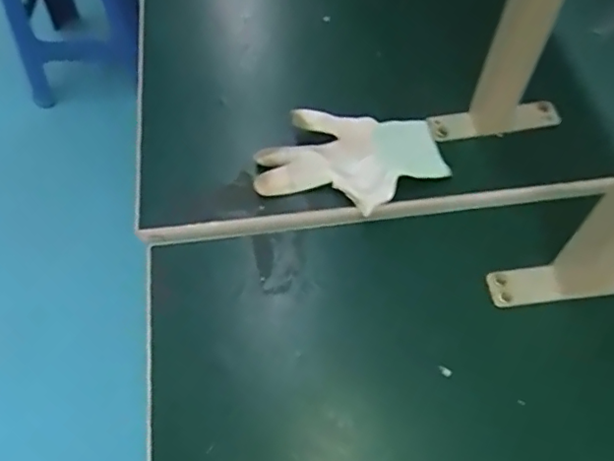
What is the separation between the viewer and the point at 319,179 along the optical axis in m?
0.517

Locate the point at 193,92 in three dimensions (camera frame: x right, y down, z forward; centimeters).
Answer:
(-33.2, -40.4, 167.8)

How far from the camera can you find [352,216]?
19.96 inches

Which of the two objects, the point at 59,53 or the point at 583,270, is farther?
the point at 59,53

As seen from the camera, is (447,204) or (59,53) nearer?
(447,204)

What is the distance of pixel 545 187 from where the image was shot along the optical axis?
1.649ft

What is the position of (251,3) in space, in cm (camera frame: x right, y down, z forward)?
(-13.9, -56.5, 143.2)

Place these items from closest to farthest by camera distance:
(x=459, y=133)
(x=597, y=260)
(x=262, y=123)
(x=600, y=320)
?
(x=597, y=260) < (x=600, y=320) < (x=459, y=133) < (x=262, y=123)

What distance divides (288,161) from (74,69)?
4.292ft

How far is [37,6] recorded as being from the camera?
1.773m

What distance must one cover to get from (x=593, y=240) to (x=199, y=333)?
13.81 inches

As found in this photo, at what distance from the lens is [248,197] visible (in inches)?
20.78

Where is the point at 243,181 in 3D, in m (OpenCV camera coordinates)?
(-0.059, -0.045, 0.534)

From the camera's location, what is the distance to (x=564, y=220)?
49.6cm

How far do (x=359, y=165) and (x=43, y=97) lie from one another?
143.2cm

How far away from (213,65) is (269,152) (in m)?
1.195

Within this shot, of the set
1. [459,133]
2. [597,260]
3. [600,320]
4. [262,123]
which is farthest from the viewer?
[262,123]

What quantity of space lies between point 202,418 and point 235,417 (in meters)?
0.035

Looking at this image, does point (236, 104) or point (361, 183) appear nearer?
point (361, 183)

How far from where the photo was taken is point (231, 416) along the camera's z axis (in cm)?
55.3

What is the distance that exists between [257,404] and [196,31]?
4.158 feet

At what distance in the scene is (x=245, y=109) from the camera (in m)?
1.525

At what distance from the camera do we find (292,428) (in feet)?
1.756
